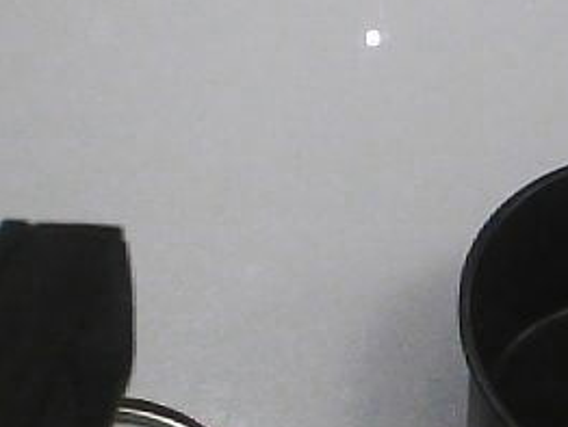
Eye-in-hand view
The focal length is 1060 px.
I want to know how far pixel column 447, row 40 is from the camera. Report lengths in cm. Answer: 63.8
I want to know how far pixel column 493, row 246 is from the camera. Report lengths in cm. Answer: 41.9
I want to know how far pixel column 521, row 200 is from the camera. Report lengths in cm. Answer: 42.2
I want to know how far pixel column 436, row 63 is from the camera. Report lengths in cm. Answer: 62.2
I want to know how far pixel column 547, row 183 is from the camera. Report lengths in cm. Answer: 42.5
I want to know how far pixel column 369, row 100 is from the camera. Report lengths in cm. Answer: 60.4
